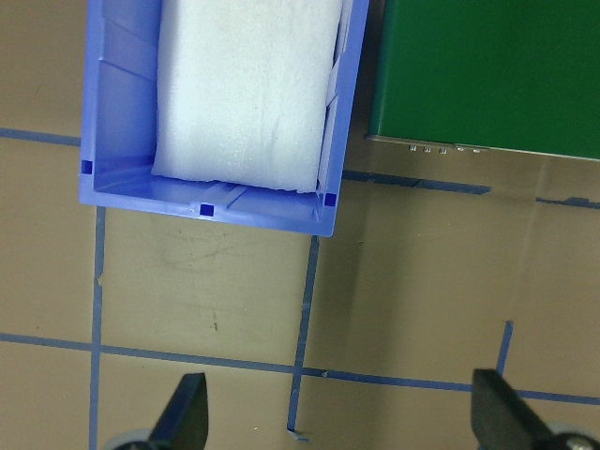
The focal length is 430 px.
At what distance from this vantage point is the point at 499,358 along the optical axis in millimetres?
514

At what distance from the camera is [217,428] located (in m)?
0.530

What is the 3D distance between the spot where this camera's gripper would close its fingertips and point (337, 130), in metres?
0.218

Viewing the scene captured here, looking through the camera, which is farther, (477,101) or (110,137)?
(477,101)

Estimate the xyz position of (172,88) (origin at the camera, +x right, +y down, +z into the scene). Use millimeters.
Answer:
(-128, -131, 420)

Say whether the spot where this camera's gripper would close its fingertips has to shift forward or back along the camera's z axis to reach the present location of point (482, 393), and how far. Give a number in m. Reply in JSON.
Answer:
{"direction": "back", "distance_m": 0.024}

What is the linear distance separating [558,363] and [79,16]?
655 millimetres

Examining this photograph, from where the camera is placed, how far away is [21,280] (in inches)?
19.29

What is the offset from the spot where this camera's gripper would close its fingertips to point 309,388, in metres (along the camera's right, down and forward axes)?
(-0.005, 0.138, 0.359)

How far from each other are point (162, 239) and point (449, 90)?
1.085 ft

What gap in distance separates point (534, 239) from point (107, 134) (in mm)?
447

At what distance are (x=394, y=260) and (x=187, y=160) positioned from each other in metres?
0.247

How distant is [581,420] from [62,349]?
2.082 feet

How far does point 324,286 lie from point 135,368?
246mm

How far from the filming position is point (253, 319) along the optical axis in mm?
501

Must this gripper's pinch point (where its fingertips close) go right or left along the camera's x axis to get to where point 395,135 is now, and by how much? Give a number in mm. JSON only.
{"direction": "right", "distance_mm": 70}

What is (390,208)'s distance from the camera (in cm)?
47.6

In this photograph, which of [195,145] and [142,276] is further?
[142,276]

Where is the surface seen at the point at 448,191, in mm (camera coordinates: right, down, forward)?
(157, -35, 473)

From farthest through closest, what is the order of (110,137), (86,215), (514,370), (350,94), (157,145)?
(514,370), (86,215), (157,145), (110,137), (350,94)

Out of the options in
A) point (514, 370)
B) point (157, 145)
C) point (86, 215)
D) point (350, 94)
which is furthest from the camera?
point (514, 370)

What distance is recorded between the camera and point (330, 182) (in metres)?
0.339

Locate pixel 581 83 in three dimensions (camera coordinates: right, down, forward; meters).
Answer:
(0.246, -0.124, 0.383)

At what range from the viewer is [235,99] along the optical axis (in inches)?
16.70

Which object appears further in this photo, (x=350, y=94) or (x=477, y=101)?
(x=477, y=101)

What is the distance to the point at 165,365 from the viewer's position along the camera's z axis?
51.2cm

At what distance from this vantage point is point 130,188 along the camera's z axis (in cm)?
36.1
